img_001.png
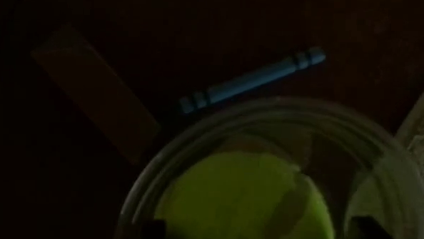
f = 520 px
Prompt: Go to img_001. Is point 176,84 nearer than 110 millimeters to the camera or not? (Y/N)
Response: N

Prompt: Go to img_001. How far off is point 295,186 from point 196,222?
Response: 32 millimeters

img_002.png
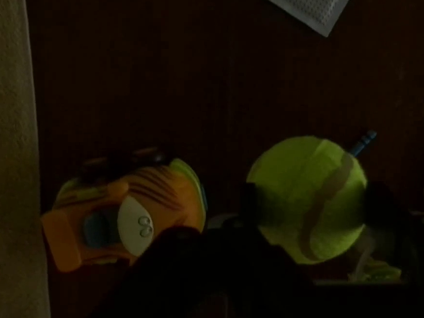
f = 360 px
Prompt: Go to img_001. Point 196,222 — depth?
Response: 159 millimeters

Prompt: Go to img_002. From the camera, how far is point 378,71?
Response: 303 millimeters

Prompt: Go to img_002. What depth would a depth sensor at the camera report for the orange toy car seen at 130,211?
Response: 274 millimeters

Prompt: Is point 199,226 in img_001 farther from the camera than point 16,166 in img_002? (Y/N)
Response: N

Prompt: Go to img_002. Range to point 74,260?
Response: 286 millimeters

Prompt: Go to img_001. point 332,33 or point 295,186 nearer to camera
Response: point 295,186

